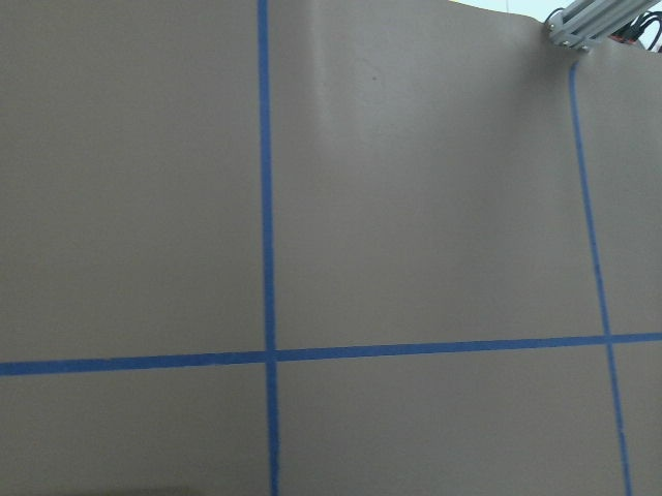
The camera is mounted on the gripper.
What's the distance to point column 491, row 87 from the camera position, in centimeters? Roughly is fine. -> 57
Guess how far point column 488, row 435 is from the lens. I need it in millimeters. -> 486
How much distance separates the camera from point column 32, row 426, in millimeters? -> 360
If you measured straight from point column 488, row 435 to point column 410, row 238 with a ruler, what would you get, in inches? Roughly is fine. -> 8
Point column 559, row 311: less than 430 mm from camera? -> Nope.
